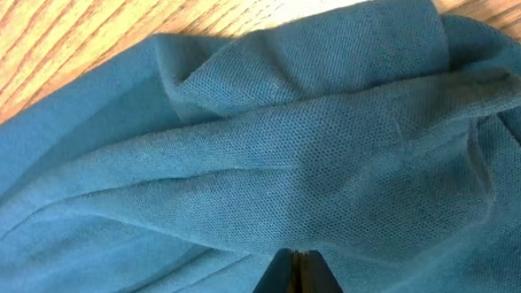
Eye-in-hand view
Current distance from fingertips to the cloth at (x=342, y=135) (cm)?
approximately 4.9 cm
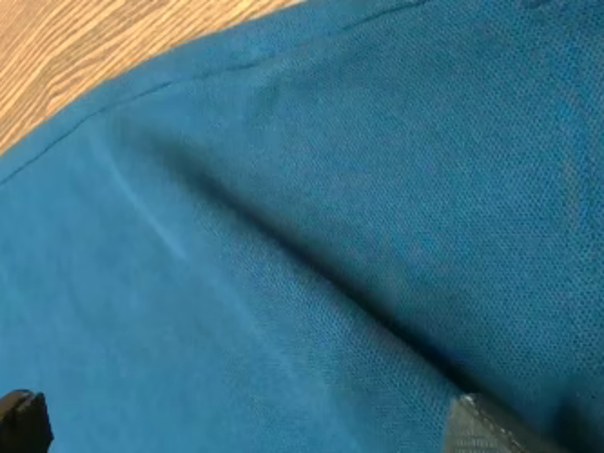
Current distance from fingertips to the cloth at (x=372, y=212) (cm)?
approximately 9.1 cm
